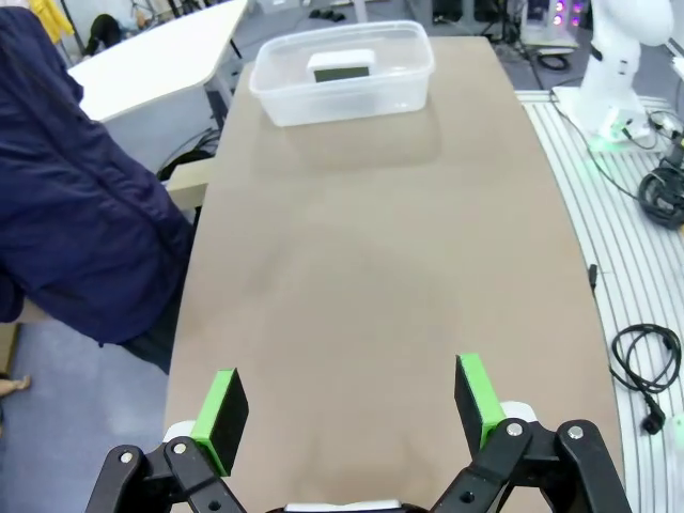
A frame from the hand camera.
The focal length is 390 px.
Which object lies further away from the lens, point column 47, row 419 or point column 518, row 129?
point column 47, row 419

I'd like to know the distance between point column 47, row 419 and point column 557, row 476.
approx. 221.6 cm

From the camera, how far is point column 279, row 326?
approx. 51.5 cm

how far apart point column 279, row 326 and point column 91, row 282
approx. 34.0 cm

Measure how far point column 228, row 127 and point column 518, row 129 are from each other.
approx. 56.8 cm

Along the viewing direction, how far away is point column 228, row 127?
approx. 74.5 cm

